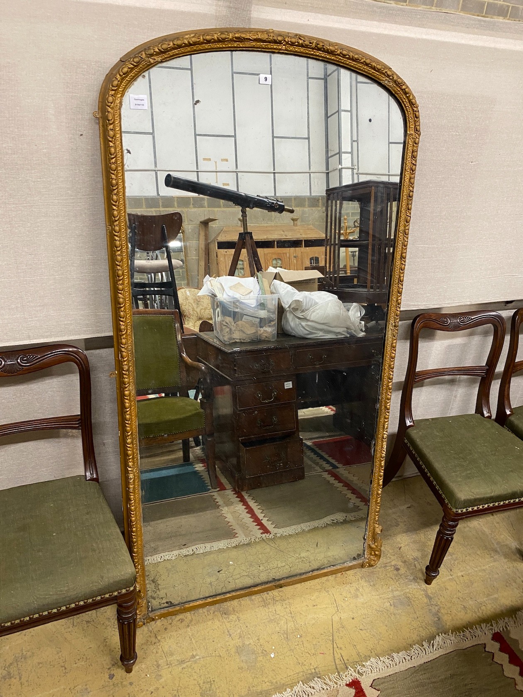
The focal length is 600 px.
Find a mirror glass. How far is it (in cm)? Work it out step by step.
Position in the image: (260, 373)
Edge pixels: (248, 586), (268, 55)
Size in pixels = sqrt((268 - 248)^2 + (586 - 55)^2) = 531 px
True size: about 175.3 cm
Distance from the camera = focal length * true size / size in pixels = 600 * 175.3 / 531 = 198.1 cm
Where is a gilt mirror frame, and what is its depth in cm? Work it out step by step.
Position in the image: (123, 279)
Edge pixels: (220, 600), (245, 32)
Size in pixels = sqrt((245 - 220)^2 + (600 - 32)^2) = 569 px
True size: about 170.2 cm
Distance from the camera = focal length * true size / size in pixels = 600 * 170.2 / 569 = 179.5 cm
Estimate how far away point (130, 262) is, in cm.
176.7
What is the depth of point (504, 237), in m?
2.37
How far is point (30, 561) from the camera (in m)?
1.68
